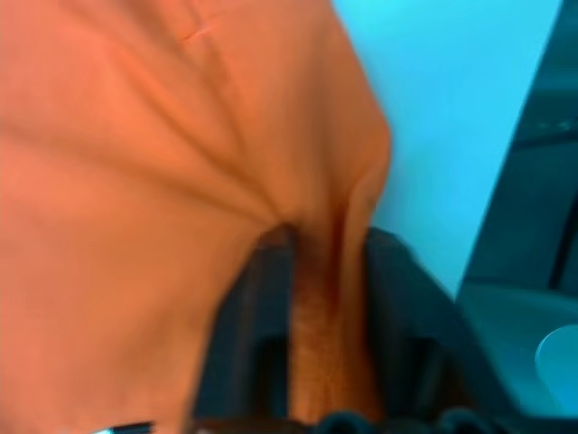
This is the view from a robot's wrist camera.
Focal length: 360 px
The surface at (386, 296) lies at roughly 67mm from the camera.
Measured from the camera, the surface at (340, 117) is 89mm away.
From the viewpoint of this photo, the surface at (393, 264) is 72mm away.
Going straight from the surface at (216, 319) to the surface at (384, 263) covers 35mm.
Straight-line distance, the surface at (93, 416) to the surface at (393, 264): 99mm.
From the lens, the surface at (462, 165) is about 100mm away.
